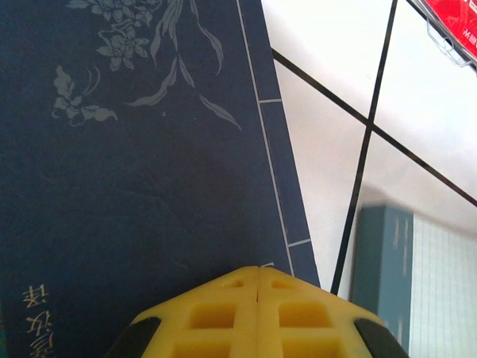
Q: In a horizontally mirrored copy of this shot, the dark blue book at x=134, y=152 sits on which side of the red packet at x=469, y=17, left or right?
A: right
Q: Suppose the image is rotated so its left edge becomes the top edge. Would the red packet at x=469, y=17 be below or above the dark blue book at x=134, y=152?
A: below
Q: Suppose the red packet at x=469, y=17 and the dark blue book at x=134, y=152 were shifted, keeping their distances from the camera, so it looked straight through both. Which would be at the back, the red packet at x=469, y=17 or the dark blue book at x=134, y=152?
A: the red packet
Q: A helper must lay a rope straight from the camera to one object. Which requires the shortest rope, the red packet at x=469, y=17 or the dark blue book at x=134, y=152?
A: the dark blue book
